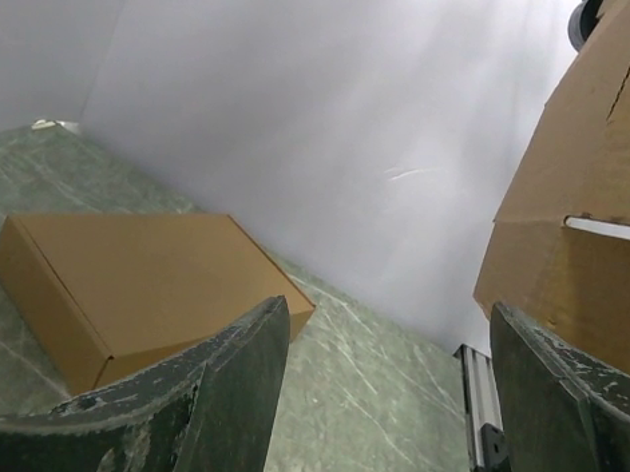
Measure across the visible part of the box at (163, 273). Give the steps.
Actual size ~ 26.0 cm
Edges: (20, 311), (259, 248)
Apparent size = sqrt((259 - 20)**2 + (311 - 248)**2) = 247 px
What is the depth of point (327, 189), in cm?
81.3
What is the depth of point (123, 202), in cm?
68.3
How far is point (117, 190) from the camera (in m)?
0.696
